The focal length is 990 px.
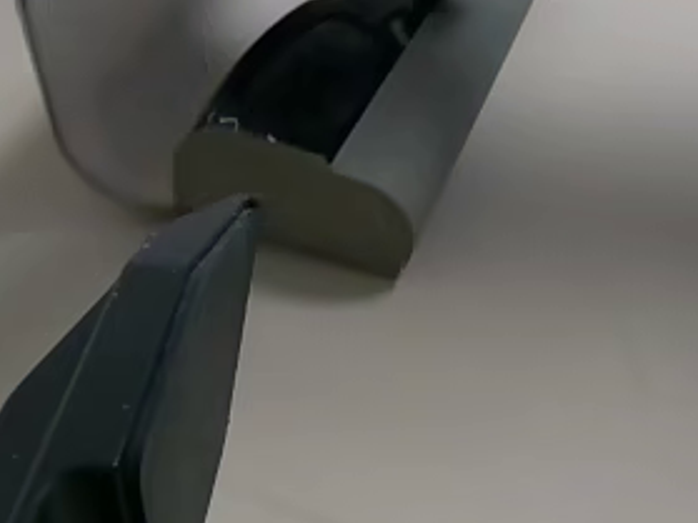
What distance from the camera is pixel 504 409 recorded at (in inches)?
8.20

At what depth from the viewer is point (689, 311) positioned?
0.737 feet

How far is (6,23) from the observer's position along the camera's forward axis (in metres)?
0.330

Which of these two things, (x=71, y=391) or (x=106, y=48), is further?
(x=106, y=48)

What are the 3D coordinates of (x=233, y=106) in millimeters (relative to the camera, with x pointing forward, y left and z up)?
(241, 27, 38)

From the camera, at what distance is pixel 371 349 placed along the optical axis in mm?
222

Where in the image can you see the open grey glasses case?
(331,71)

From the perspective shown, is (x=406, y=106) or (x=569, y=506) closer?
(x=569, y=506)

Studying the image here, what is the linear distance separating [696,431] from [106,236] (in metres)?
0.148

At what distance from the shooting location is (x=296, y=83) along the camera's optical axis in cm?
24.7

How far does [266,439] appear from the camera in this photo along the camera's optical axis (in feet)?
0.678

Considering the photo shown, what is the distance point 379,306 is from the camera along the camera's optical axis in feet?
0.760

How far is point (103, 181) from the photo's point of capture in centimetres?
25.3

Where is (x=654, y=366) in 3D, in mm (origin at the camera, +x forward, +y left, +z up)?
(214, -67, -23)

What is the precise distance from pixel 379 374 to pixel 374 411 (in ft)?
0.033

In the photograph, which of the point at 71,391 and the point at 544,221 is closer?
the point at 71,391

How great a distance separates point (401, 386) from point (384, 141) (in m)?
0.057
